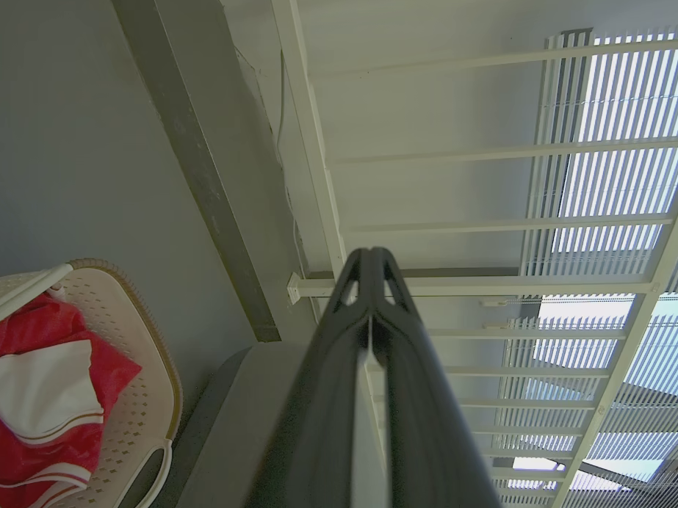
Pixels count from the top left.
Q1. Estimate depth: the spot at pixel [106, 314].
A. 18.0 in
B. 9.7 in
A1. A

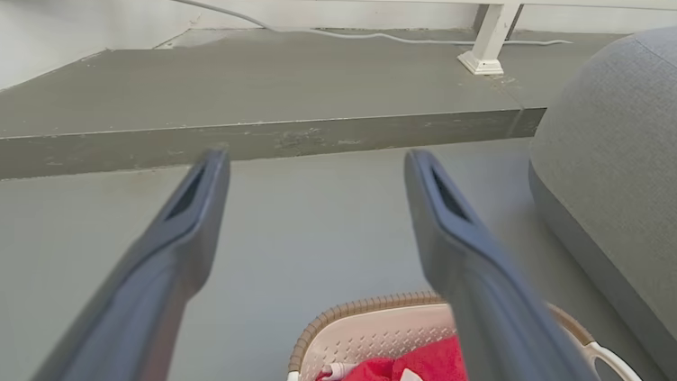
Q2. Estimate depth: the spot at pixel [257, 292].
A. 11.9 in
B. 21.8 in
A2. B

